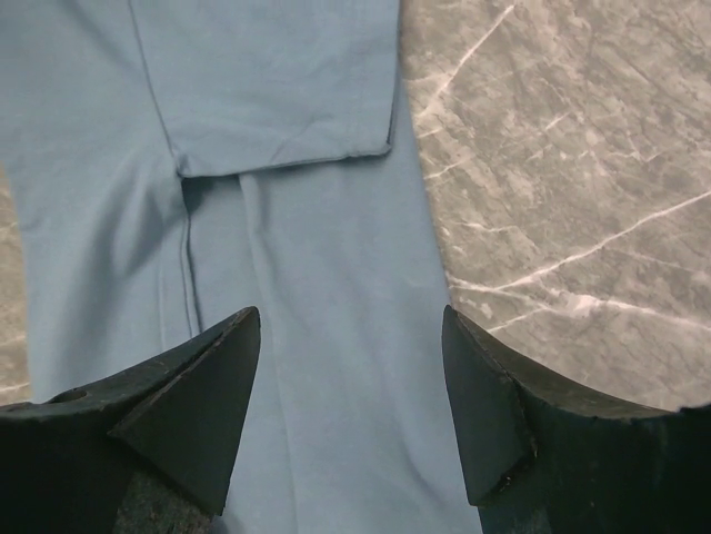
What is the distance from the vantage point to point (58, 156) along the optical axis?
28.0 centimetres

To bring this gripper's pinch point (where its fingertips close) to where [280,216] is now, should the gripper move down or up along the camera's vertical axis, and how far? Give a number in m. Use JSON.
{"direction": "up", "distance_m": 0.047}

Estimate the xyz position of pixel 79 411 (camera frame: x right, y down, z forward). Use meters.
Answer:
(-0.041, 0.021, 0.063)

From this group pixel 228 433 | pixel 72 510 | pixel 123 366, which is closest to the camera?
pixel 72 510

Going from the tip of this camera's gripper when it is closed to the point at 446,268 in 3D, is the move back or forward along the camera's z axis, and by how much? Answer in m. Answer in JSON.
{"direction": "forward", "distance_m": 0.109}

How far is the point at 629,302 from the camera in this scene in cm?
24.8

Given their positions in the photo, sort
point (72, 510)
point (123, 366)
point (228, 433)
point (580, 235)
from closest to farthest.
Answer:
point (72, 510), point (228, 433), point (580, 235), point (123, 366)

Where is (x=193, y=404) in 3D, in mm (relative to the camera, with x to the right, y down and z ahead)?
(-37, 30, 93)

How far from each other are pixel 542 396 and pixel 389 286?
0.591 ft

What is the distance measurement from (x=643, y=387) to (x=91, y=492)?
27.5 cm

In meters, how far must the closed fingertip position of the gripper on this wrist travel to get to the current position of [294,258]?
0.118

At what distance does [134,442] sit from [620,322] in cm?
25.7

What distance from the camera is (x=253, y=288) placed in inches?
10.42

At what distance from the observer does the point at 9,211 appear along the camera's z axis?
284 millimetres

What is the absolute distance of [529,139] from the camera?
25.4cm

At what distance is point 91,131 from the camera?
10.95 inches

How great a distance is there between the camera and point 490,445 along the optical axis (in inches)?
3.55

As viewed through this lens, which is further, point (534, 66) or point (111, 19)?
point (111, 19)

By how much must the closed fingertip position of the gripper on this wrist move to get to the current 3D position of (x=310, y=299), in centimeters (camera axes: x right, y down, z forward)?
(-2.7, 0.2, 11.0)

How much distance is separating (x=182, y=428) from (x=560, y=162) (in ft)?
0.791

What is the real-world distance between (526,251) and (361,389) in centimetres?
12.6

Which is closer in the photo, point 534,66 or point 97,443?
point 97,443

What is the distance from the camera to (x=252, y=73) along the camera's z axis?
0.851ft

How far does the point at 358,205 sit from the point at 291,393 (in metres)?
0.120

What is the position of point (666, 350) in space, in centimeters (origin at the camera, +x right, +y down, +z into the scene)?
(17.2, 4.9, 24.7)

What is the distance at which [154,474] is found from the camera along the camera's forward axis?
0.077m

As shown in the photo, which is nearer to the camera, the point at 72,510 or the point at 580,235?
the point at 72,510
